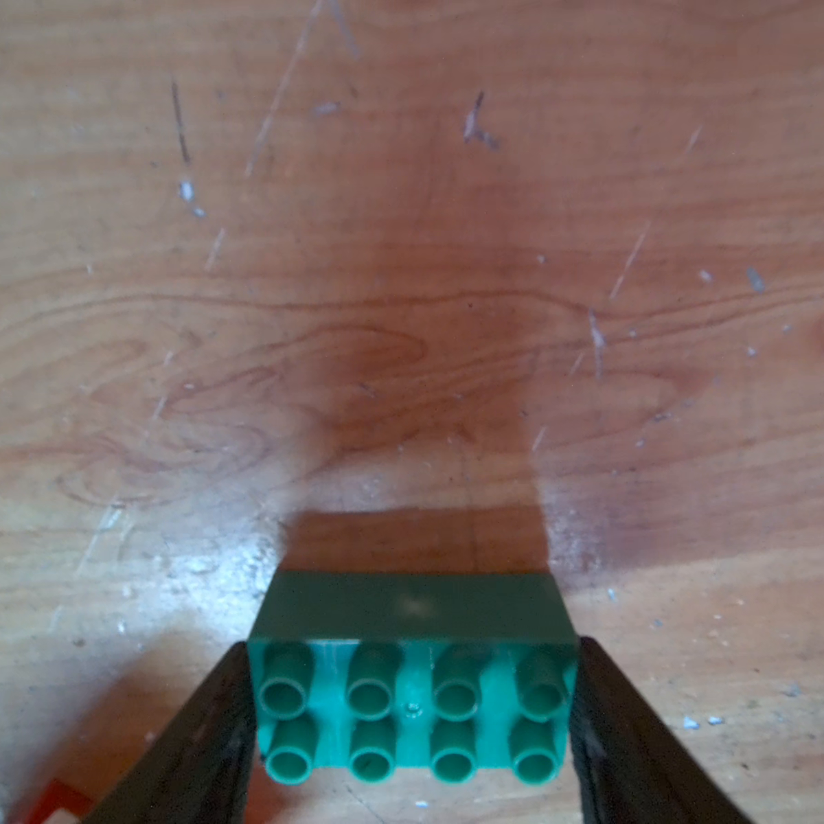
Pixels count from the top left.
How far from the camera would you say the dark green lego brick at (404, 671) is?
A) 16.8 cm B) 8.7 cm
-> B) 8.7 cm
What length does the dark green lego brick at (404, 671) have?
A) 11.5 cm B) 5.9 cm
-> B) 5.9 cm
